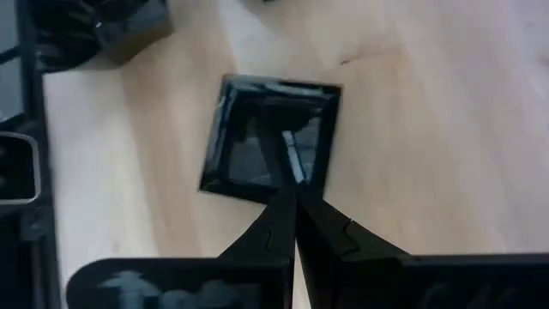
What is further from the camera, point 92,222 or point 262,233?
point 92,222

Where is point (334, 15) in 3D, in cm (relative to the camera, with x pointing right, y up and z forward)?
(3.4, 7.8, 15.7)

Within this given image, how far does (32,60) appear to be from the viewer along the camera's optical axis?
20.8cm

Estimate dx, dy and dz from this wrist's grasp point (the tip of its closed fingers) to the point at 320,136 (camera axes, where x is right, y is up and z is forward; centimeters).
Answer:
(1.3, 2.7, 3.7)

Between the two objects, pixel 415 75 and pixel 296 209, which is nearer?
pixel 296 209

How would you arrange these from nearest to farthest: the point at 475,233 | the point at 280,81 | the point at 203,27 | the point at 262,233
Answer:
the point at 262,233, the point at 475,233, the point at 280,81, the point at 203,27

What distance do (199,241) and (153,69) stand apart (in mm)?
114

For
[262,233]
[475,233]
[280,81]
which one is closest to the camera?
[262,233]

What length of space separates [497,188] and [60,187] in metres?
0.247

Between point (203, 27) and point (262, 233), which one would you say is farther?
point (203, 27)

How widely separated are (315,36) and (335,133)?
0.058 meters

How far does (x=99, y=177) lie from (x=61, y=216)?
0.036 metres

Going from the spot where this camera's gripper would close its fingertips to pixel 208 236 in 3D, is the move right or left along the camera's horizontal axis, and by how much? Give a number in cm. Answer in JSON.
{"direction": "left", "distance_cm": 4.7}

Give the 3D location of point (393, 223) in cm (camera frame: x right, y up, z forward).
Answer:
(5.6, -3.3, 13.0)

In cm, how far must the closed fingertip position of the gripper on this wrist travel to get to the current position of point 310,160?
3.9

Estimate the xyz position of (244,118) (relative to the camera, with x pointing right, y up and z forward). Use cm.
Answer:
(-1.7, 2.0, 15.8)

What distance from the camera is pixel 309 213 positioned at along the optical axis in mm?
82

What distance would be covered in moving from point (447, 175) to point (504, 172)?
2.3cm

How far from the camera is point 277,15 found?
0.545ft

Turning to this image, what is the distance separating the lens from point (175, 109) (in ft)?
0.564

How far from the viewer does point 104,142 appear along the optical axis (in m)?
0.181

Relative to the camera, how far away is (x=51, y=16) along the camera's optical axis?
0.166 meters

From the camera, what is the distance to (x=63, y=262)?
171mm

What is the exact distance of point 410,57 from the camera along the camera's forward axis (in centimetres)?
14.2

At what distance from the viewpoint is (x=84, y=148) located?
18.3cm

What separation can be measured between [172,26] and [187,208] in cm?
12.0

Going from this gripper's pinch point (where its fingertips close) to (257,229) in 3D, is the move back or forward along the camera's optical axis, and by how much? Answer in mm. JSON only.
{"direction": "back", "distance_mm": 38}
